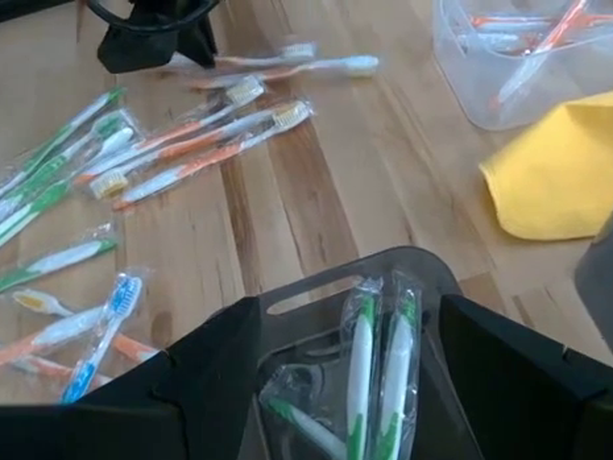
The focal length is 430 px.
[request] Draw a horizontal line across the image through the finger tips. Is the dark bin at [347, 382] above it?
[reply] Nope.
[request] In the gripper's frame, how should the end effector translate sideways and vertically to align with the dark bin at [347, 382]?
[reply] Move the gripper 0.6 cm right and 9.7 cm down.
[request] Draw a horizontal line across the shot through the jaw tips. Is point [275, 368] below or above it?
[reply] Point [275, 368] appears below the jaw tips in the shot.
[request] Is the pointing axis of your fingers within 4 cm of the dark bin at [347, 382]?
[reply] Nope.
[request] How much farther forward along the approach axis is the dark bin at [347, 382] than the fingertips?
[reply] Close to 9.0 cm.
